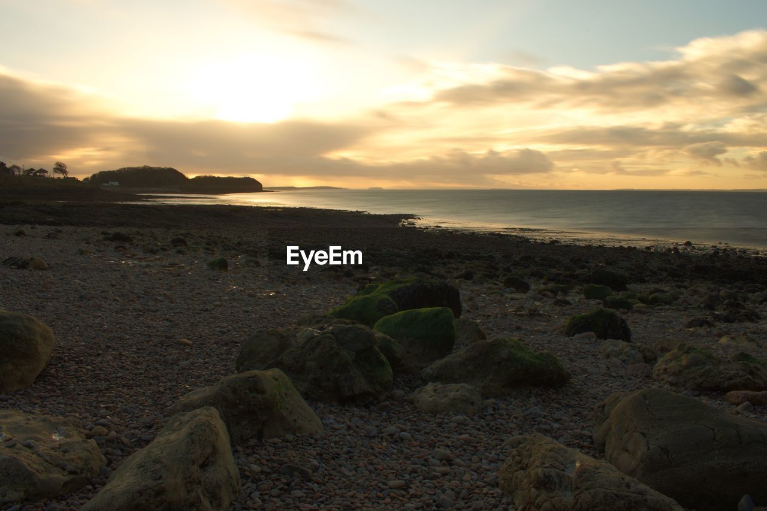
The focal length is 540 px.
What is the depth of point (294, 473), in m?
4.488
